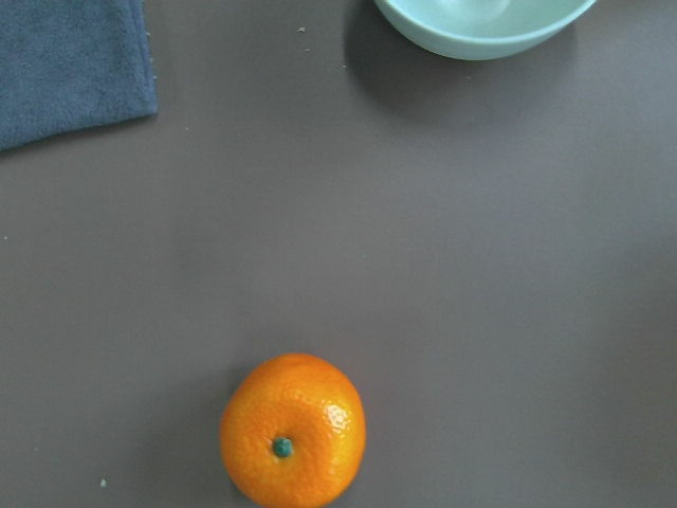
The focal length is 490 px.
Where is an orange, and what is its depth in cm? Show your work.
Pixel: (292, 433)
Edges: (220, 430), (365, 430)
Size in the image = 365 − 220 = 145 px
Actual size ≈ 6.9 cm
Distance from the camera = focal length × actual size ÷ size in the image = 490 × 6.9 ÷ 145 = 23.3 cm
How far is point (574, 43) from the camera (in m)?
0.29
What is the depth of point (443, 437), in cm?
27.0
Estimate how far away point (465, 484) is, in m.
0.27
